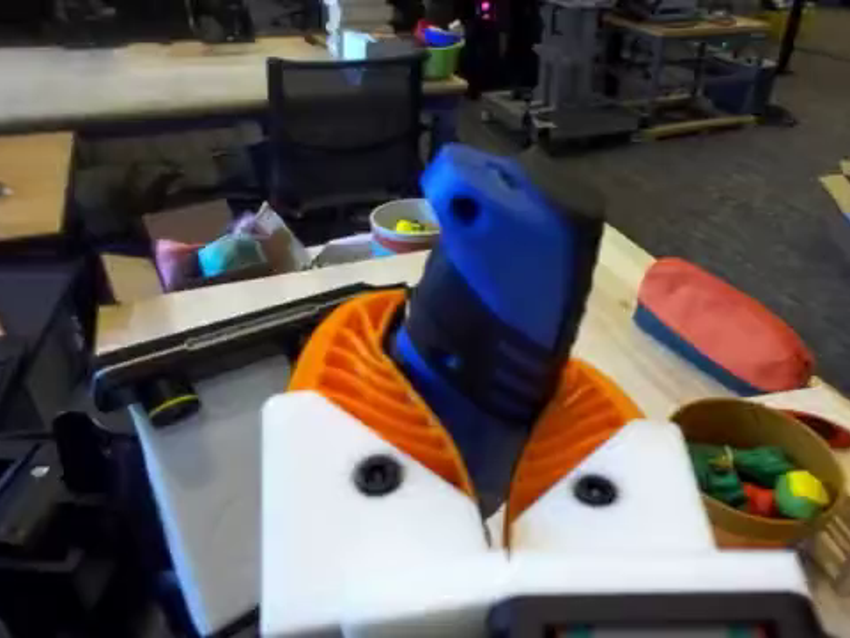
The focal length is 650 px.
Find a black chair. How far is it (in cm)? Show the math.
Position in the image: (340, 123)
Edge pixels: (345, 59), (345, 210)
Size in the image = 210 - 59 = 151 px
True size ≈ 44.5 cm
Depth = focal length × true size / size in the image = 650 × 44.5 / 151 = 191.6 cm
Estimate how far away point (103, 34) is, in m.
2.646
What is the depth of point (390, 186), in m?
2.111
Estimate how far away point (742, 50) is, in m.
5.307
